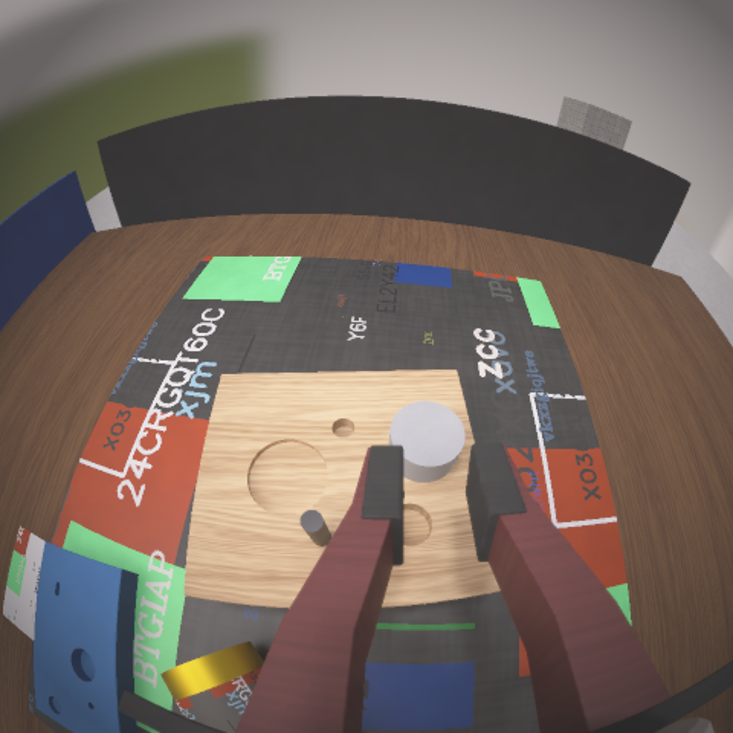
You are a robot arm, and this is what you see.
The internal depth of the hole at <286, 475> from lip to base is 0.4 cm.
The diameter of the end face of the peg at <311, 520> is 0.9 cm.
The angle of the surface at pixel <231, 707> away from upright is 68°.
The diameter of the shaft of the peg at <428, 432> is 3.7 cm.
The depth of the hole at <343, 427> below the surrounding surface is 0.9 cm.
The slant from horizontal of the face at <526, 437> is 0°.
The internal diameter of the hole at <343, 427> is 1.3 cm.
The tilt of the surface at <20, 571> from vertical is 90°.
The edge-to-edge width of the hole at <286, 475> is 4.3 cm.
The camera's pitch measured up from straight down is 40°.
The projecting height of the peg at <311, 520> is 3.1 cm.
